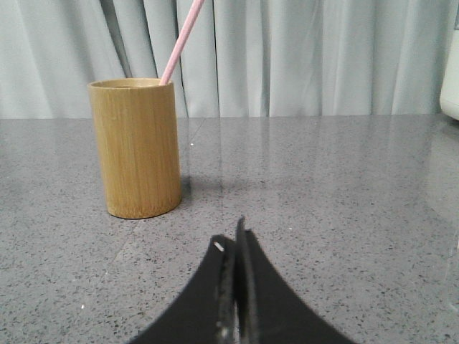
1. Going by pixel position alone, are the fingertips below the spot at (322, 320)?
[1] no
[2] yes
[1]
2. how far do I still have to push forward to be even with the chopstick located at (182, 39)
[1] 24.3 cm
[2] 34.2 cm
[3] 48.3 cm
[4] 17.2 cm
[1]
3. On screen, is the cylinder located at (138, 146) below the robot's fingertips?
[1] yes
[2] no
[2]
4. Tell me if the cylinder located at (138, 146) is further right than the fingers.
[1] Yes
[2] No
[2]
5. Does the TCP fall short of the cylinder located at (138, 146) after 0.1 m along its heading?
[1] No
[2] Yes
[2]
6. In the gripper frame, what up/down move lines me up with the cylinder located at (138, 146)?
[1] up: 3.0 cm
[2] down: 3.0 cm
[2]
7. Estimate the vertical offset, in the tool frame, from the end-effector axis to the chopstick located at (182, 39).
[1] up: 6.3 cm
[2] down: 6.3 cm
[1]
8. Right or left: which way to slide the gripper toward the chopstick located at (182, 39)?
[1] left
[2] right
[1]
